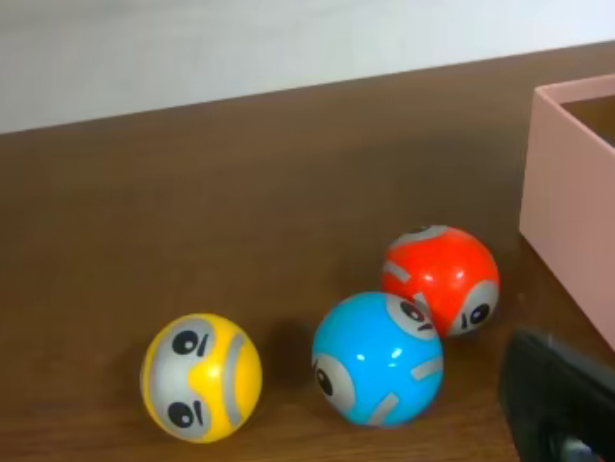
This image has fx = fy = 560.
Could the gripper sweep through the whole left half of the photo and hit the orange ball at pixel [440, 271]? no
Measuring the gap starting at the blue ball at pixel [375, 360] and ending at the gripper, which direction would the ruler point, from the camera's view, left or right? left
